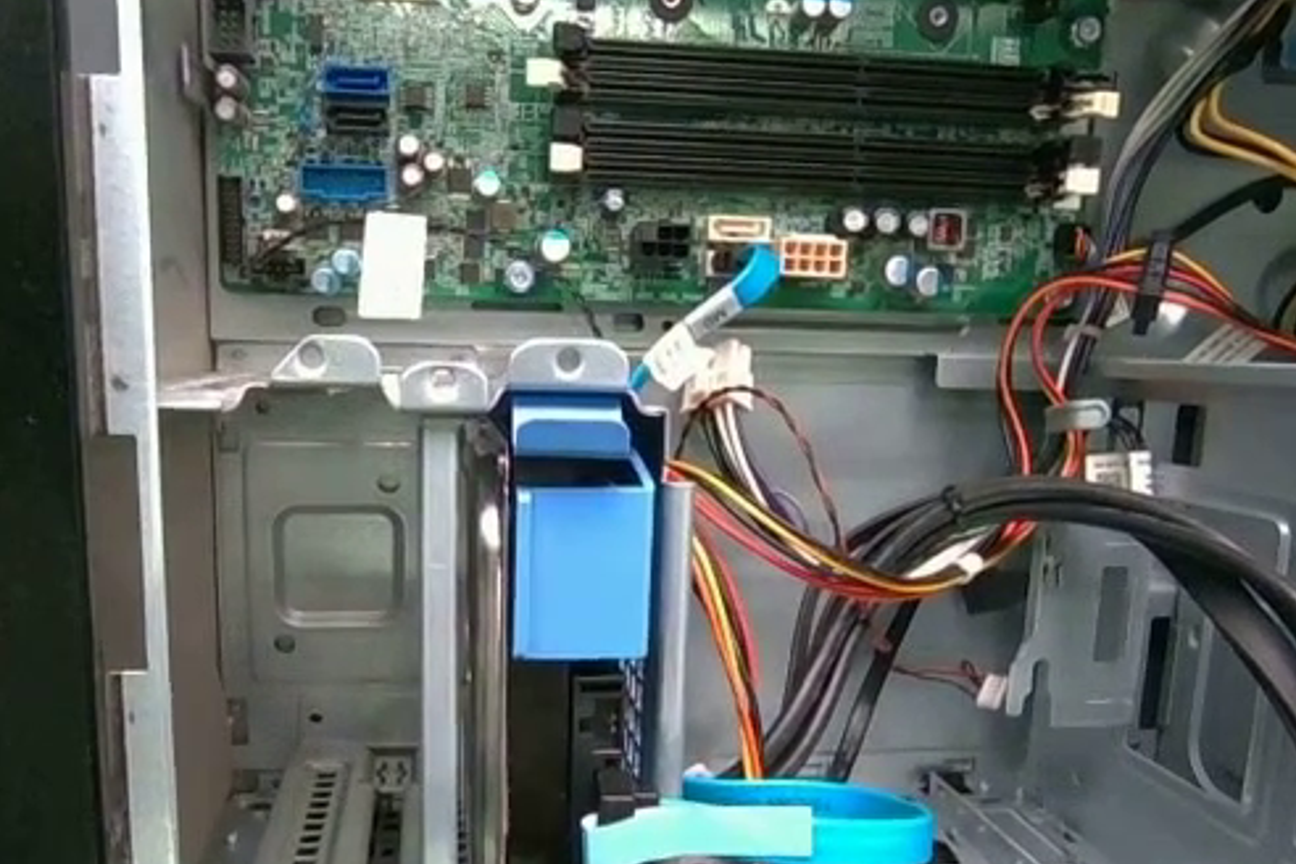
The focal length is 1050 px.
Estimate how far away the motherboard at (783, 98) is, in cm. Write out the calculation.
True size ≈ 23.8 cm
Edges: (209, 98), (1112, 98)
Size in pixels = 1112 − 209 = 903 px
Distance from the camera = focal length × true size / size in pixels = 1050 × 23.8 / 903 = 27.7 cm
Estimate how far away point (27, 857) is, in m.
0.138
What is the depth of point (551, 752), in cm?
16.7
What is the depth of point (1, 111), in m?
0.122
